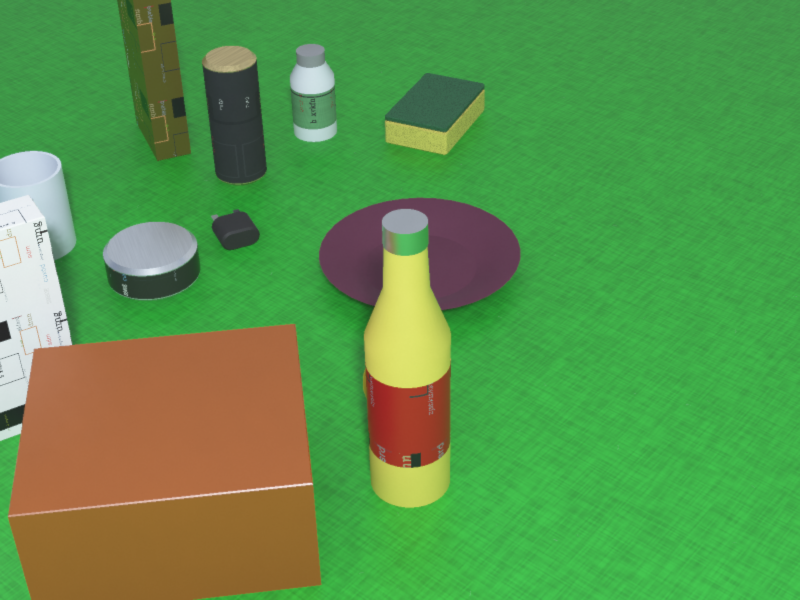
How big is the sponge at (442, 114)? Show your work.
Real size ≈ 8.9 cm
Edges: (394, 105), (474, 121)
Apparent size = √((474 − 394)² + (121 − 105)²) = 82 px
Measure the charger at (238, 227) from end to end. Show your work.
Real size ≈ 3.8 cm
Edges: (215, 234), (254, 224)
Apparent size = √((254 − 215)² + (234 − 224)²) = 40 px
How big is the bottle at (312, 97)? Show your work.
Real size ≈ 10.3 cm
Edges: (310, 44), (315, 141)
Apparent size = √((315 − 310)² + (141 − 44)²) = 97 px
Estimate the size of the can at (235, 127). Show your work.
Real size ≈ 14.0 cm
Edges: (227, 46), (241, 185)
Apparent size = √((241 − 227)² + (185 − 46)²) = 140 px
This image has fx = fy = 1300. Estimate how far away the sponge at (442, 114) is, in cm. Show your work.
Depth = focal length × real size ÷ apparent size = 1300 × 8.9 ÷ 82 = 141.1 cm
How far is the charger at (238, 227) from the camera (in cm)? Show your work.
Depth = focal length × real size ÷ apparent size = 1300 × 3.8 ÷ 40 = 123.5 cm
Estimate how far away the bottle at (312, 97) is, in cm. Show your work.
Depth = focal length × real size ÷ apparent size = 1300 × 10.3 ÷ 97 = 138.0 cm
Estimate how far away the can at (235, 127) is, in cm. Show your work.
Depth = focal length × real size ÷ apparent size = 1300 × 14.0 ÷ 140 = 130.0 cm
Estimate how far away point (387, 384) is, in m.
0.888
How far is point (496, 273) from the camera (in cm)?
116.7
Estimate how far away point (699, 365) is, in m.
1.078
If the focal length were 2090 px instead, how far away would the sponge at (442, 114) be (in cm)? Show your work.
Depth = focal length × real size ÷ apparent size = 2090 × 8.9 ÷ 82 = 226.8 cm
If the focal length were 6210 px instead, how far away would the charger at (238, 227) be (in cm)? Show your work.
Depth = focal length × real size ÷ apparent size = 6210 × 3.8 ÷ 40 = 590.0 cm
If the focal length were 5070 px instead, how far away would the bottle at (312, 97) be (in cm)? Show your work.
Depth = focal length × real size ÷ apparent size = 5070 × 10.3 ÷ 97 = 538.4 cm
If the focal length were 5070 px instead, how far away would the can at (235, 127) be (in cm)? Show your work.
Depth = focal length × real size ÷ apparent size = 5070 × 14.0 ÷ 140 = 507.0 cm
